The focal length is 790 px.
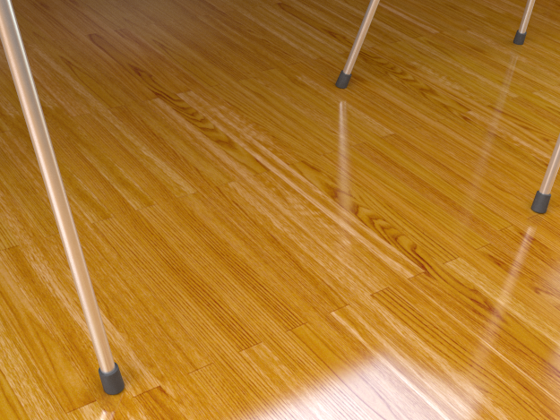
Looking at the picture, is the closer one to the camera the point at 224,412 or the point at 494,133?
the point at 224,412

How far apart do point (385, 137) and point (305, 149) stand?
0.12 meters

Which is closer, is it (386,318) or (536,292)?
(386,318)

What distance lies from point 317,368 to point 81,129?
1.56ft

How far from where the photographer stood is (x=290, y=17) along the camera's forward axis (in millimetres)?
1394

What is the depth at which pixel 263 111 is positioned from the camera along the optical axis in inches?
42.9

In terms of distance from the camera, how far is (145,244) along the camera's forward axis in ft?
2.67

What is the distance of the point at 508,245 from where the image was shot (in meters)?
0.89

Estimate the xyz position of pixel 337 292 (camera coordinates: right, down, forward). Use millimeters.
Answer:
(56, 82, 788)

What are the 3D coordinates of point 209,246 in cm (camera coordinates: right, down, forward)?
(-7, 4, 82)

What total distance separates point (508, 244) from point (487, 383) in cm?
23

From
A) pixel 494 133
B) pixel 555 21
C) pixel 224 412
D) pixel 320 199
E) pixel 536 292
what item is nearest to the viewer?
pixel 224 412

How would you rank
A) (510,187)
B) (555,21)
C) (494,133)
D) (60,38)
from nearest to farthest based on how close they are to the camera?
(510,187)
(494,133)
(60,38)
(555,21)

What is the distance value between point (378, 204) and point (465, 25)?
0.65m

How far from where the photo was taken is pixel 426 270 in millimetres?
835

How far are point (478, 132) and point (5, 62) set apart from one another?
0.67m

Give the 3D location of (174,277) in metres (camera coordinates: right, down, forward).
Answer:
(-0.10, 0.07, 0.78)

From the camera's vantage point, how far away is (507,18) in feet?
4.95

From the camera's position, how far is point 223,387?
2.18 feet

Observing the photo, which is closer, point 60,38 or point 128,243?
point 128,243

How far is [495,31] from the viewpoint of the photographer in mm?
1443

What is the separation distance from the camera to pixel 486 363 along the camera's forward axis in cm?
73

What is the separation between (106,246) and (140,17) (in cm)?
63
